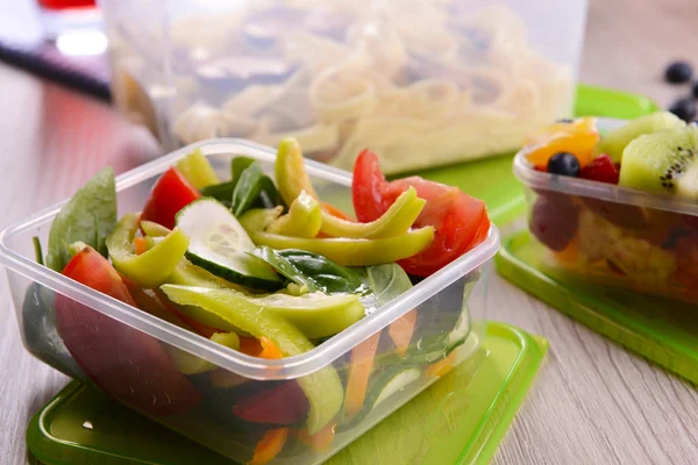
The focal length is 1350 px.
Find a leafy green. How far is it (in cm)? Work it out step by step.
Location: (84, 219)
Edge pixels: (50, 267), (113, 170)
Size in the image = √((113 − 50)² + (267 − 170)²) = 116 px
Real size ≈ 4.1 cm
Depth = focal length × real size ÷ size in the image = 1350 × 4.1 ÷ 116 = 47.7 cm
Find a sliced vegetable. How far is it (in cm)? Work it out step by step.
Location: (353, 247)
Edge pixels: (253, 240), (425, 247)
Size in the image = √((425 − 253)² + (247 − 240)²) = 172 px
Real size ≈ 5.8 cm
Depth = focal length × real size ÷ size in the image = 1350 × 5.8 ÷ 172 = 45.5 cm
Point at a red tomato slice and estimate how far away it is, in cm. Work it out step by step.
Location: (119, 345)
Edge pixels: (63, 270), (170, 414)
Size in the image = √((170 − 63)² + (414 − 270)²) = 179 px
Real size ≈ 5.7 cm
Depth = focal length × real size ÷ size in the image = 1350 × 5.7 ÷ 179 = 43.0 cm
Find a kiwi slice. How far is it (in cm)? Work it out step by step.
Location: (636, 131)
Edge pixels: (593, 150), (677, 116)
Size in the image = √((677 − 593)² + (150 − 116)²) = 91 px
Real size ≈ 3.5 cm
Depth = focal length × real size ÷ size in the image = 1350 × 3.5 ÷ 91 = 51.9 cm
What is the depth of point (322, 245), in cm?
45.7
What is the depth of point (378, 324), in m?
0.41
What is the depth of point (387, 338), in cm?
42.2
